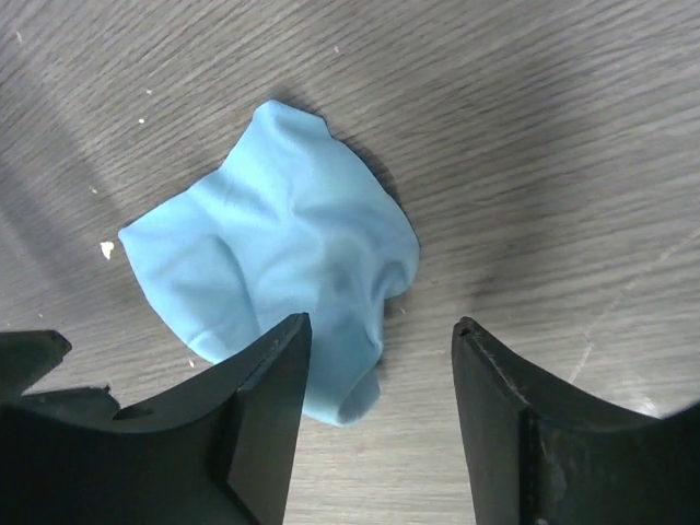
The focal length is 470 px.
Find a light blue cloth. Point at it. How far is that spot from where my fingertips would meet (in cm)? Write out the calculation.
Where the fingertips would meet: at (377, 325), depth ≈ 14.9 cm
Light blue cloth: at (284, 240), depth ≈ 15.1 cm
Forward = object depth - fingertip depth = 15.1 - 14.9 = 0.2 cm
Right of the fingertips ≈ -3.0 cm
Down from the fingertips ≈ -2.7 cm
Total distance = sqrt(forward^2 + right^2 + down^2) = sqrt(0.2^2 + (-3.0)^2 + (-2.7)^2) = 4.0 cm
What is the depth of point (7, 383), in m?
0.198
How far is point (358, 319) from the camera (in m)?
0.149
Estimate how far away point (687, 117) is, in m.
0.108
